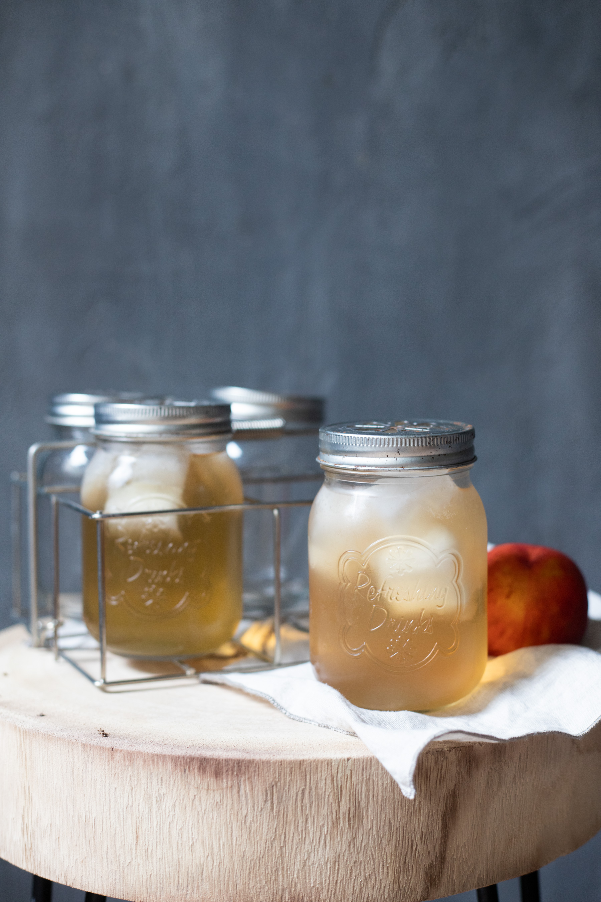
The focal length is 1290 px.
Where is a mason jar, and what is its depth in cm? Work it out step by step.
Pixel: (398, 564)
Endpoints: (396, 423), (401, 707)
Size in pixels = √((401 - 396)² + (707 - 423)²) = 284 px
Real size ≈ 12.9 cm
Depth = focal length · real size / size in pixels = 1290 · 12.9 / 284 = 58.6 cm
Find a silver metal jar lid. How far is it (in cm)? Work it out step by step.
Pixel: (396, 445)
Endpoints: (319, 446), (472, 443)
Size in pixels = √((472 - 319)² + (446 - 443)²) = 153 px
Real size ≈ 6.9 cm
Depth = focal length · real size / size in pixels = 1290 · 6.9 / 153 = 58.2 cm
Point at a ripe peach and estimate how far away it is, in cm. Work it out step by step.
Pixel: (533, 598)
Endpoints: (518, 543), (546, 644)
Size in pixels = √((546 - 518)² + (644 - 543)²) = 105 px
Real size ≈ 5.5 cm
Depth = focal length · real size / size in pixels = 1290 · 5.5 / 105 = 67.6 cm
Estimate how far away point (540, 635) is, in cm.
67.8
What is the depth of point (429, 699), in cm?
58.9
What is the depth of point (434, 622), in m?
0.582
